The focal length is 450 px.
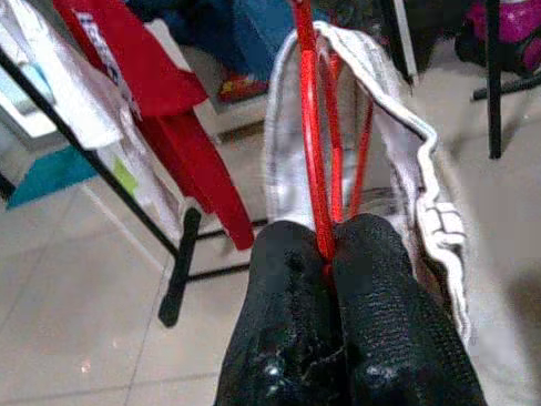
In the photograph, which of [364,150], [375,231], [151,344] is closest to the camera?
[375,231]

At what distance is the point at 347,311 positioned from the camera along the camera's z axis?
0.065m

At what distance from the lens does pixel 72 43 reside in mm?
730

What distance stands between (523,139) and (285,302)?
110.9cm

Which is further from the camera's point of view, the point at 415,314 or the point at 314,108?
the point at 314,108

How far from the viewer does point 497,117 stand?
2.938ft

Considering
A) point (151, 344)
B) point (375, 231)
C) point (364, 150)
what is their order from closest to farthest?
point (375, 231) < point (364, 150) < point (151, 344)

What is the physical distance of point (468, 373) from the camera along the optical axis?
5.9cm

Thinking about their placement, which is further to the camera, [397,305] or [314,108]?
[314,108]

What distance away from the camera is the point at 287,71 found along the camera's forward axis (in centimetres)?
13.6

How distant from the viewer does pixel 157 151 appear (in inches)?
34.83

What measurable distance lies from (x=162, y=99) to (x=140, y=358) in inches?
23.70

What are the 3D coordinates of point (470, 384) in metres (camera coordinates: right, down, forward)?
(0.026, 0.024, 0.058)

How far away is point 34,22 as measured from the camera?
0.648 metres

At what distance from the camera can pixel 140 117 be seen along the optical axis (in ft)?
2.594

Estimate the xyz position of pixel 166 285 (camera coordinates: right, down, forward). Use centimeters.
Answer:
(-25.8, 20.7, 115.1)

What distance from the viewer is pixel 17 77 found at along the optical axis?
72.1 cm

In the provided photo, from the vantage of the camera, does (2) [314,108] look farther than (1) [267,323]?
Yes

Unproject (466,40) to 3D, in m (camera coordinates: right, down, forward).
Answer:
(0.557, -0.463, 1.240)

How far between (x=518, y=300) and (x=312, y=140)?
2.826ft

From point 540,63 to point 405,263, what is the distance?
4.403ft

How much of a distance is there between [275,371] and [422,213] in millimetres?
60

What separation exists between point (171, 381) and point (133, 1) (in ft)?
2.372
